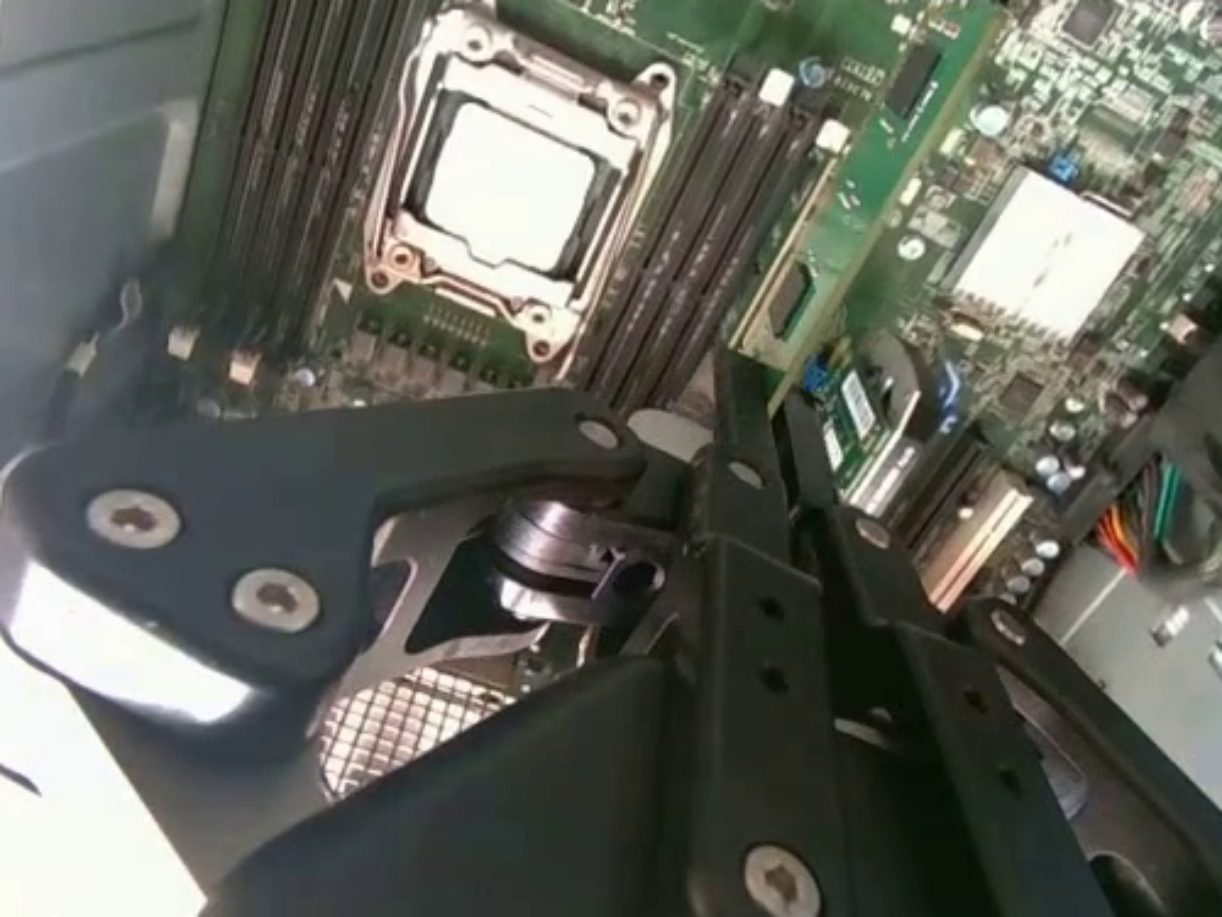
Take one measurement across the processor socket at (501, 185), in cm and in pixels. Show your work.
Actual size ≈ 8.2 cm
Edge pixels: (451, 297), (561, 54)
Size in the image = √((561 - 451)² + (297 - 54)²) = 267 px
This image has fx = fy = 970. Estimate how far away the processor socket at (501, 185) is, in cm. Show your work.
Distance = focal length × actual size / size in the image = 970 × 8.2 / 267 = 29.8 cm
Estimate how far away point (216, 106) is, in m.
0.285
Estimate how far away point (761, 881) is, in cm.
6.5
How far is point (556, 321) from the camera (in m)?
0.316
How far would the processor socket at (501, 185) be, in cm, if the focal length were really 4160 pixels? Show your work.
Distance = focal length × actual size / size in the image = 4160 × 8.2 / 267 = 127.8 cm
